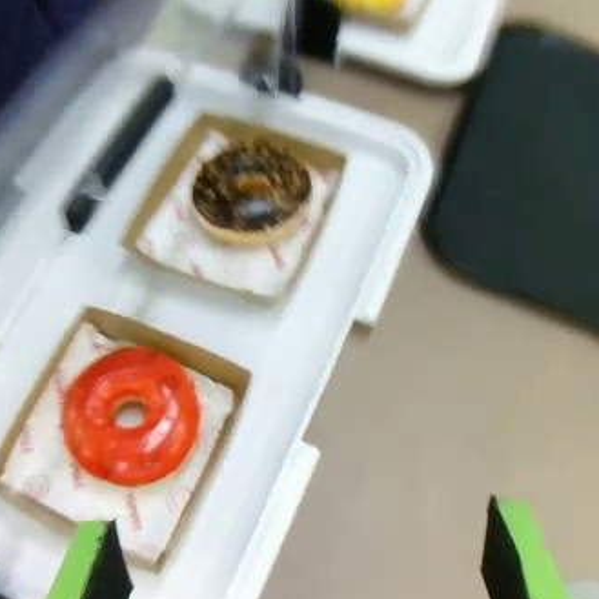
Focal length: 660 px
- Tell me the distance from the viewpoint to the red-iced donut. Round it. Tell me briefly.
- Roughly 42 centimetres.
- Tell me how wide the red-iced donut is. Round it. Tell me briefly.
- Around 9 centimetres across.
